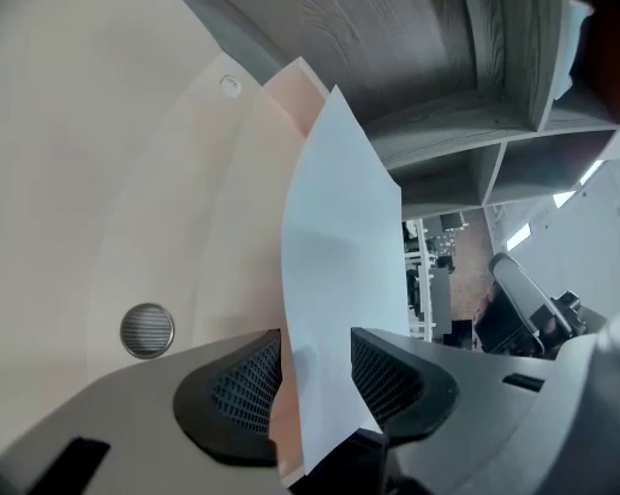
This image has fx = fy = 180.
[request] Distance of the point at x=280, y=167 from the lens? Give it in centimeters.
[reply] 16.9 cm
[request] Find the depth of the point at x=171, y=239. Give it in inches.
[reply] 3.5 in
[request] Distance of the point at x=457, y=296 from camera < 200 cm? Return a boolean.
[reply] False
